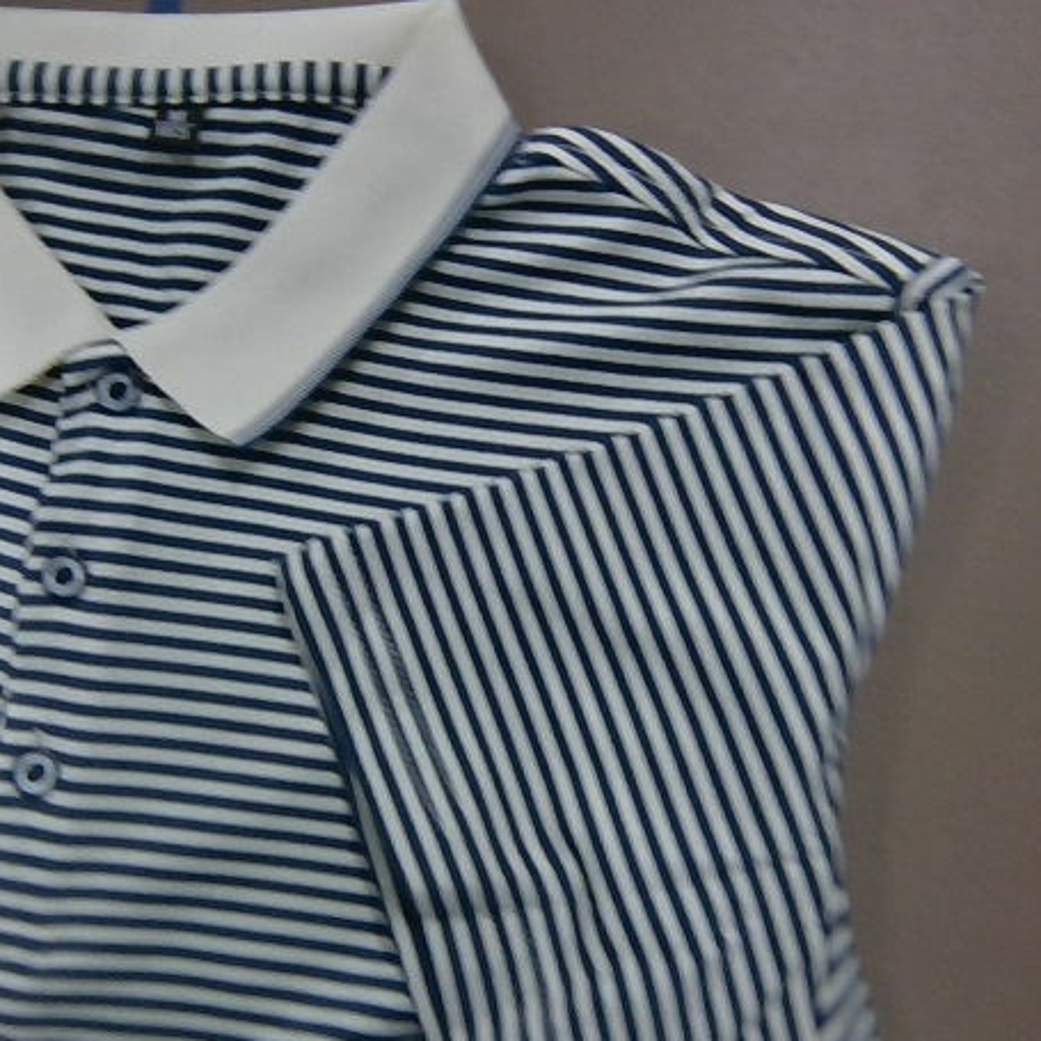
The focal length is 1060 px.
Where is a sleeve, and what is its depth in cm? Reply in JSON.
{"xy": [589, 662], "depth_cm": 25.9}
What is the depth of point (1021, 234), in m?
0.271
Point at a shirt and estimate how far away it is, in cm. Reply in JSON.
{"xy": [328, 511], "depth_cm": 26.8}
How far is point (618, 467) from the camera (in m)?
0.267
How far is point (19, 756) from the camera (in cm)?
25.9
